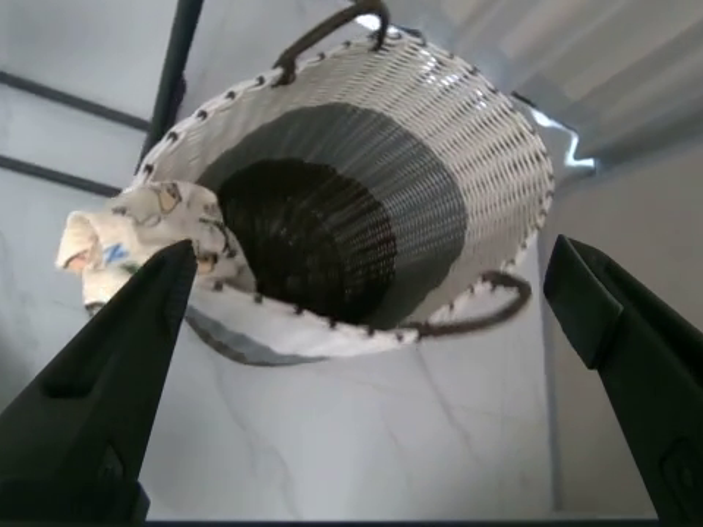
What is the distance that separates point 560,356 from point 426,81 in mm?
787

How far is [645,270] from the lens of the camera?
1.029 meters

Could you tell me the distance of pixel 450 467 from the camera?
0.933 metres

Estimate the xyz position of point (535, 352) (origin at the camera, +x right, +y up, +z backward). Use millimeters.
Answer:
(433, -209, -1132)

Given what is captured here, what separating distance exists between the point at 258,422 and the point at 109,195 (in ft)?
1.468

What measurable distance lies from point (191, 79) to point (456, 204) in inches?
22.15

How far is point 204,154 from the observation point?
476mm

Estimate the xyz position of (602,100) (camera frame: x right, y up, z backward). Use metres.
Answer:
(0.708, 0.462, -1.353)

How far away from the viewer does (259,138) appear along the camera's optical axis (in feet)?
1.999

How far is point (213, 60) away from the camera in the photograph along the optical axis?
936 millimetres

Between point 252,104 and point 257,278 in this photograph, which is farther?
point 257,278

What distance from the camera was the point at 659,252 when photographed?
3.325 ft

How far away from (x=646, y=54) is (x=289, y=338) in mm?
1234

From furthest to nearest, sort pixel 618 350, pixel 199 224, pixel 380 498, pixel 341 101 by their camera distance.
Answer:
pixel 380 498, pixel 341 101, pixel 199 224, pixel 618 350

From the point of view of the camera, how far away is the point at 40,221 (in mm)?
701

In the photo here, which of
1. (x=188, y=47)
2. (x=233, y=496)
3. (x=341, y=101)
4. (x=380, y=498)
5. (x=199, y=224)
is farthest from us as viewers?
(x=380, y=498)

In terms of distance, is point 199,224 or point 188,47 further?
point 188,47

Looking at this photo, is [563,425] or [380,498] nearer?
[380,498]

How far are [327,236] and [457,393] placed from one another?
0.425m

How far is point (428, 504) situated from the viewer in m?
0.890

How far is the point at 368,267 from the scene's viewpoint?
858 millimetres

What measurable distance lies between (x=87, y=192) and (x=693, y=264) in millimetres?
1130

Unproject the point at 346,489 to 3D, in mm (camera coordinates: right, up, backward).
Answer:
(-10, -393, -819)
